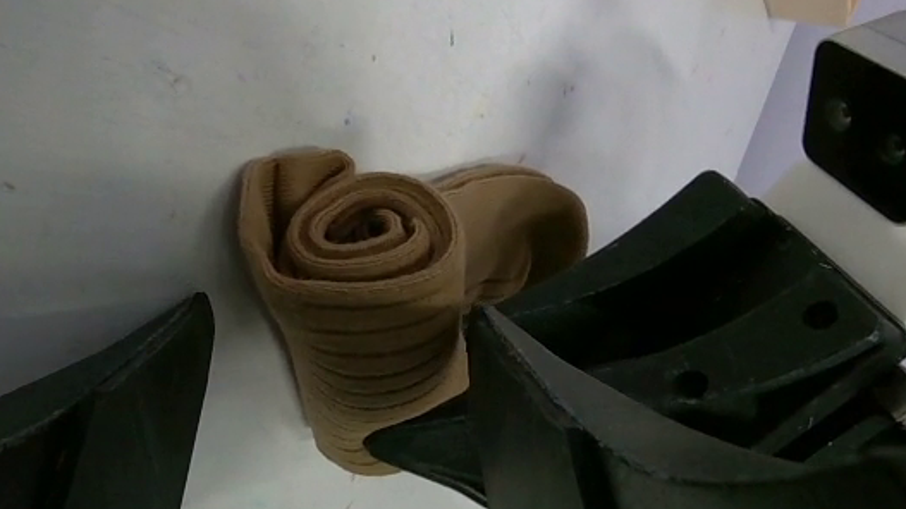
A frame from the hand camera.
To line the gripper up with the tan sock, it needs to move 7mm right.
